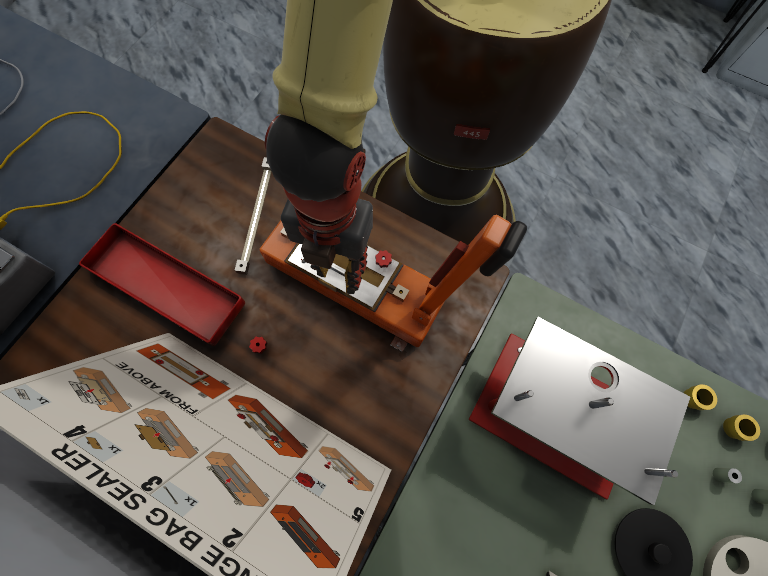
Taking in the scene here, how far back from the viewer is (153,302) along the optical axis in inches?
29.83

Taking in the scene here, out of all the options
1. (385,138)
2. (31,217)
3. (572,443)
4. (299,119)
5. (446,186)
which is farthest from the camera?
(385,138)

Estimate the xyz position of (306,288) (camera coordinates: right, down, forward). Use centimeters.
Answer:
(-13.3, 0.1, 77.6)

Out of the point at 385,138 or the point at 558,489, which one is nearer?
the point at 558,489

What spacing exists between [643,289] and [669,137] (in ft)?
2.24

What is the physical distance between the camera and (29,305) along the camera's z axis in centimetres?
75.6

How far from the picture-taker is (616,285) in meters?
1.58

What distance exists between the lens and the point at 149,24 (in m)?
1.94

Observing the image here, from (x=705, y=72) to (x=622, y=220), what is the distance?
0.85 metres

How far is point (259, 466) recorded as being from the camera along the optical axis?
0.56 m

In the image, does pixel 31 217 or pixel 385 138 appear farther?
pixel 385 138

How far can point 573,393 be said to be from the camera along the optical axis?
597 mm

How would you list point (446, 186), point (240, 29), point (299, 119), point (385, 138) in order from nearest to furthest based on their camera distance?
point (299, 119)
point (446, 186)
point (385, 138)
point (240, 29)

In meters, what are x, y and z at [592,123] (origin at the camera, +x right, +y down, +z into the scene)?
(0.839, -0.662, 1.815)

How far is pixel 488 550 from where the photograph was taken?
649 millimetres

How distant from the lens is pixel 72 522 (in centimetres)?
48.4

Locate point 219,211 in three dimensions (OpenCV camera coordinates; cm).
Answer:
(-30.0, -13.9, 82.1)

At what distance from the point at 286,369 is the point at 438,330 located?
10.14 inches

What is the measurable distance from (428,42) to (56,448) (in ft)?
2.30

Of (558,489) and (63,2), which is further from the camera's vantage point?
(63,2)

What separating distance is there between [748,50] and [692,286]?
3.266 feet

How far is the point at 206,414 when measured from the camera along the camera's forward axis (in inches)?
23.53

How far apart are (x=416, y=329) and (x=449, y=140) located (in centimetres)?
37.5
